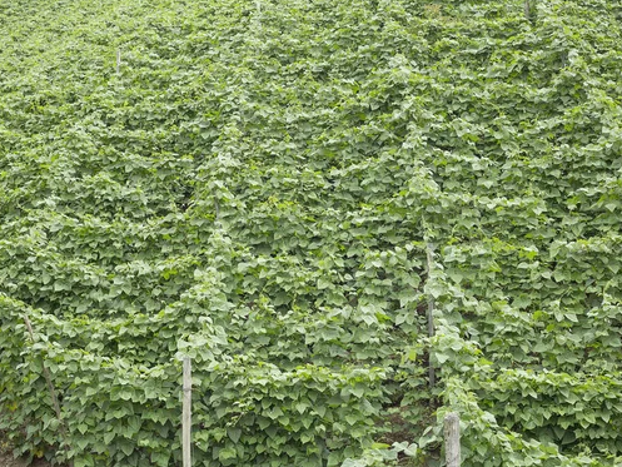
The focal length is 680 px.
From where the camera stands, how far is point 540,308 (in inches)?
272

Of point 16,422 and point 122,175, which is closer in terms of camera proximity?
point 16,422

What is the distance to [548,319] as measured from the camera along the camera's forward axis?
6.63 m

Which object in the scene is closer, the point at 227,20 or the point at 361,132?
the point at 361,132

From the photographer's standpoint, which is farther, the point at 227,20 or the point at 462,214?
the point at 227,20

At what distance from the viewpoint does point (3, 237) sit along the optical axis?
856cm

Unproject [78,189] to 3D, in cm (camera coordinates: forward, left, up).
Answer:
(933, 321, 60)

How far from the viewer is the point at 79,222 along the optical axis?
8718mm

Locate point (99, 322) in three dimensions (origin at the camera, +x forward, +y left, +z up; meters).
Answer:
(6.73, 2.10, -0.88)

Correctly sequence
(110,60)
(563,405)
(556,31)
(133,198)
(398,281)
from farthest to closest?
1. (110,60)
2. (556,31)
3. (133,198)
4. (398,281)
5. (563,405)

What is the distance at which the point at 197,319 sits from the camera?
645 cm

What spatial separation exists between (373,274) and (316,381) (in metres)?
1.62

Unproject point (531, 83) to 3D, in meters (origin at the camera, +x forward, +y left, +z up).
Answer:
(10.53, -3.42, 2.33)

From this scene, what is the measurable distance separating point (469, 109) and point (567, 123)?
1542 mm

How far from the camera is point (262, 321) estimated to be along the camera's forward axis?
6.56m

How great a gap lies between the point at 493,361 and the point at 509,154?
3.42 m

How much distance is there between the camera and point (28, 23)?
20.9 meters

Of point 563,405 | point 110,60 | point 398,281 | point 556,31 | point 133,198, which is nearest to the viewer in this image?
point 563,405

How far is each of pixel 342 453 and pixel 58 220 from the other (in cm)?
477

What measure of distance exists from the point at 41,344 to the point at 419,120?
5.78 metres

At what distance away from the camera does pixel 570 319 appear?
6.56m

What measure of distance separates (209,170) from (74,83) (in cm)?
552

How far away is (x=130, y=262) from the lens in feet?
26.7
